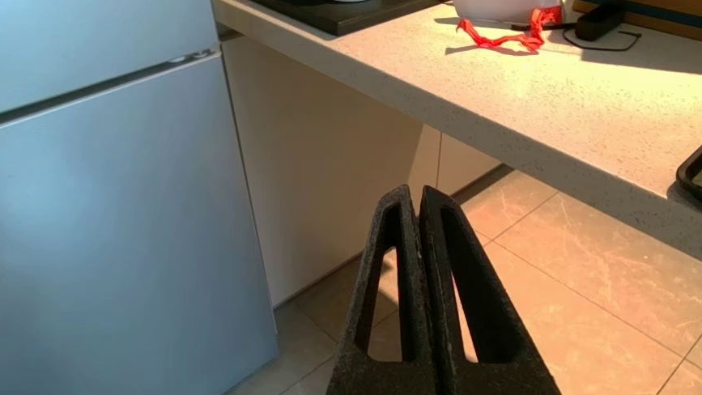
If I drew a straight line from the counter at pixel (565,104) to the point at (383,339), how long would it be?
[A] 917 mm
[B] 489 mm
[C] 261 mm
[D] 1718 mm
A
Is the counter at pixel (565,104) less than 1000 mm away from where the picture was taken?
[A] Yes
[B] No
A
The point at (282,119) vs the point at (51,239), which is nearer the lens?
[A] the point at (51,239)
[B] the point at (282,119)
A
What's the range from the camera to the point at (300,190)?
[A] 1201 mm
[B] 2053 mm
A
Verify: the point at (235,319) has smaller depth from the camera than the point at (120,124).
[A] Yes
[B] No
B
So how far is the point at (51,239) from the point at (373,186)?
[A] 1327 mm
[B] 263 mm
[C] 451 mm
[D] 774 mm
D
Find the depth of the point at (373,186).
[A] 1367 mm
[B] 4522 mm
[C] 8225 mm
[D] 2486 mm
A
